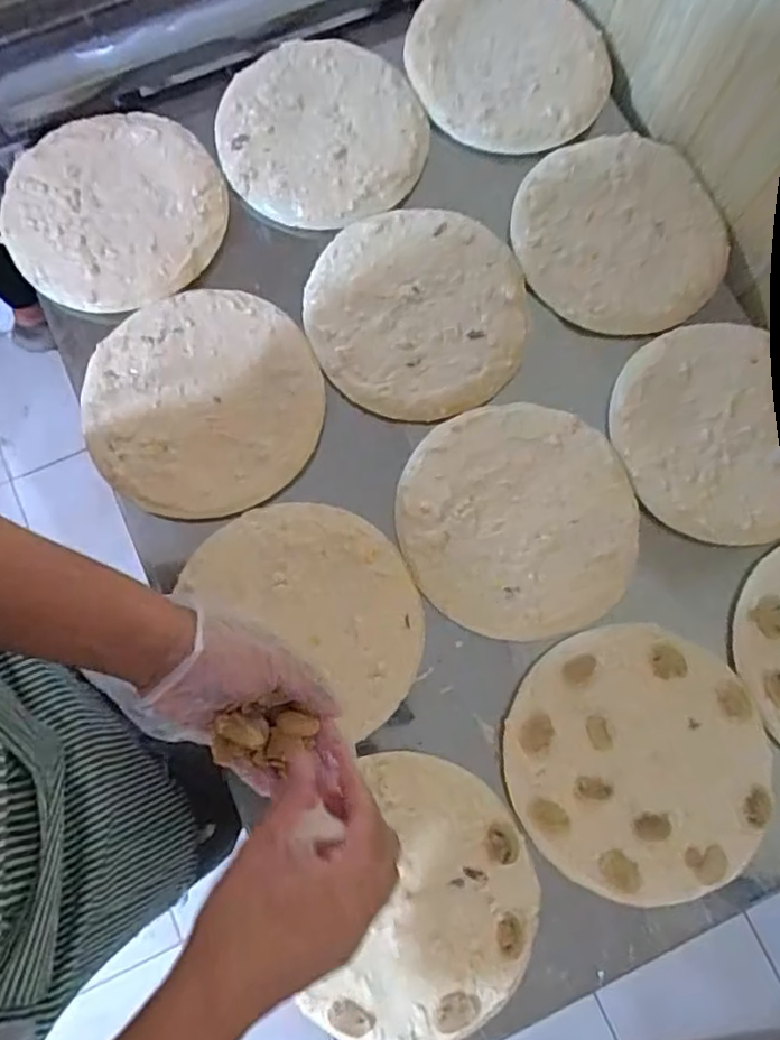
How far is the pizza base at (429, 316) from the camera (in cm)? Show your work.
Opposite edges: (302, 316), (528, 316)
Real span ≈ 20.5 cm
Apparent span = 528 - 302 = 226 px
Focal length ≈ 670 px
Distance = focal length × real span / apparent span = 670 × 20.5 / 226 = 60.8 cm
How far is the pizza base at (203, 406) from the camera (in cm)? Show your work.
Opposite edges: (80, 405), (326, 405)
Real span ≈ 21.5 cm
Apparent span = 326 - 80 = 246 px
Distance = focal length × real span / apparent span = 670 × 21.5 / 246 = 58.6 cm
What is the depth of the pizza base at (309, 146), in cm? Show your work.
Opposite edges: (213, 133), (430, 133)
Real span ≈ 20.9 cm
Apparent span = 430 - 213 = 217 px
Distance = focal length × real span / apparent span = 670 × 20.9 / 217 = 64.5 cm
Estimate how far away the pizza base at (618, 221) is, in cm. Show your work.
Opposite edges: (509, 235), (728, 235)
Real span ≈ 20.6 cm
Apparent span = 728 - 509 = 219 px
Distance = focal length × real span / apparent span = 670 × 20.6 / 219 = 63.0 cm
